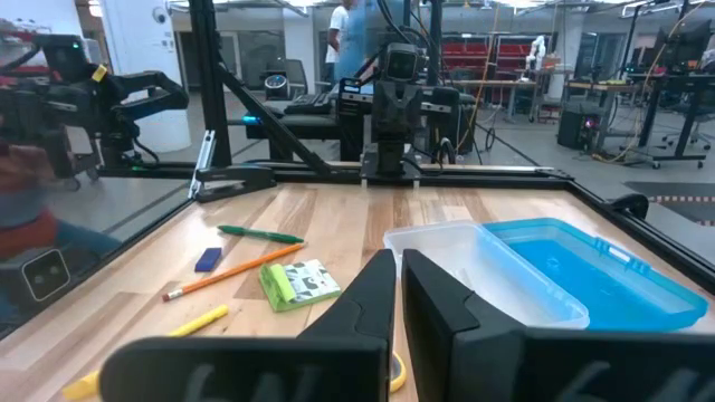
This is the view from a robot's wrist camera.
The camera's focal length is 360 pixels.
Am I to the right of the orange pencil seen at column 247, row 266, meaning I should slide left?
yes
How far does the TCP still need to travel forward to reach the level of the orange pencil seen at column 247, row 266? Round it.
about 0.29 m
